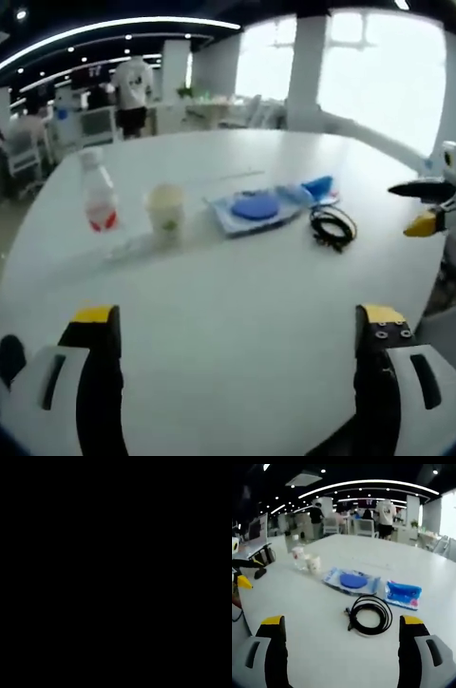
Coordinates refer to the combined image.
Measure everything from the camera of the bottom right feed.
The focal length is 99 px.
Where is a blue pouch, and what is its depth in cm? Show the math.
Pixel: (352, 580)
Edge pixels: (339, 578), (366, 584)
Size in the image = sqrt((366 - 339)^2 + (584 - 578)^2) = 28 px
Real size: about 10.7 cm
Depth = focal length * real size / size in the image = 99 * 10.7 / 28 = 37.8 cm
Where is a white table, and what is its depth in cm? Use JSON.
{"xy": [307, 622], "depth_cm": 24.0}
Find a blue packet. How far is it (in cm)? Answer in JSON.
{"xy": [403, 593], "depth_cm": 28.2}
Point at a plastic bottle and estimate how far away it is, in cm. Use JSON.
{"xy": [299, 557], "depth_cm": 43.9}
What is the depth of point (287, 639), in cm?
19.0
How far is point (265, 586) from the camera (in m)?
0.377
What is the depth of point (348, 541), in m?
0.868
